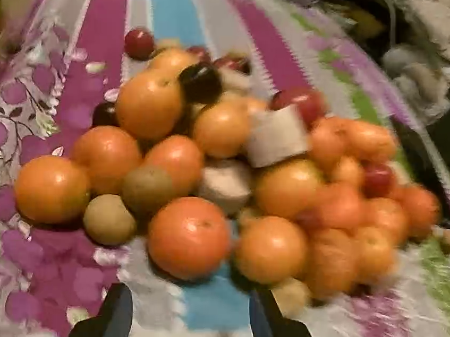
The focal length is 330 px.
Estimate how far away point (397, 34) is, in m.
1.094
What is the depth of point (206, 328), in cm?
15.3
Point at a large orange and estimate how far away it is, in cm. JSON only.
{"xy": [189, 238], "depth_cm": 14.5}
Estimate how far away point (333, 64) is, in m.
0.393
